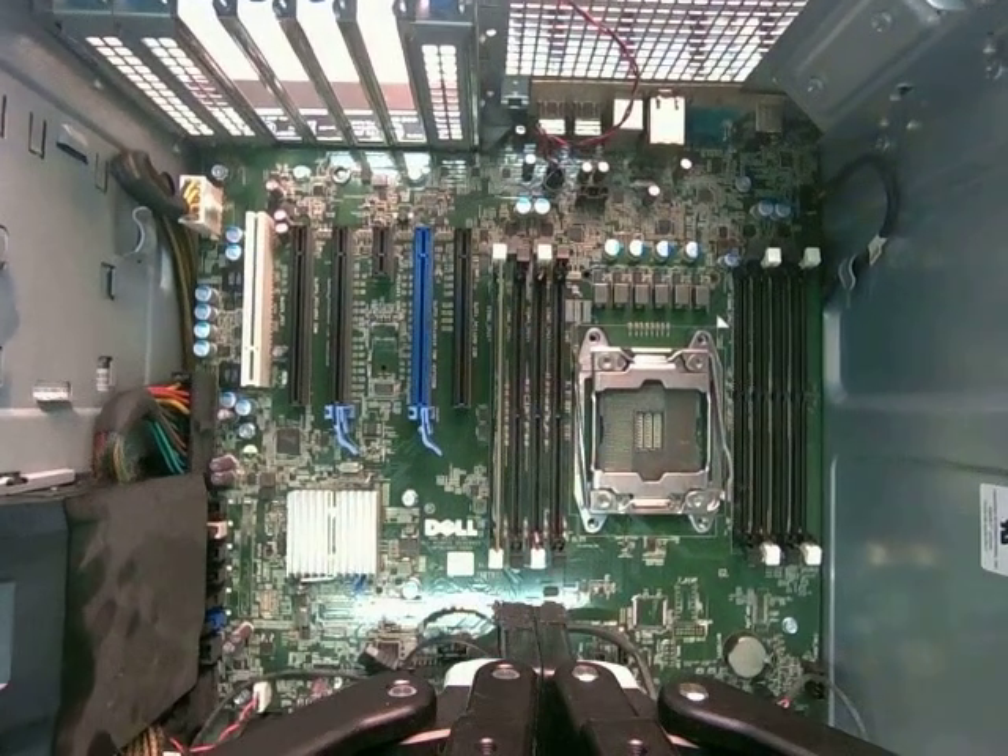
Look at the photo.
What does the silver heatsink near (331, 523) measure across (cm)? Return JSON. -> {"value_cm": 4.4}
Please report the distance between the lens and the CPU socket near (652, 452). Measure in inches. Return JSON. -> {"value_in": 12.5}
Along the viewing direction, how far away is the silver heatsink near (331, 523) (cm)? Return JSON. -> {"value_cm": 30.7}
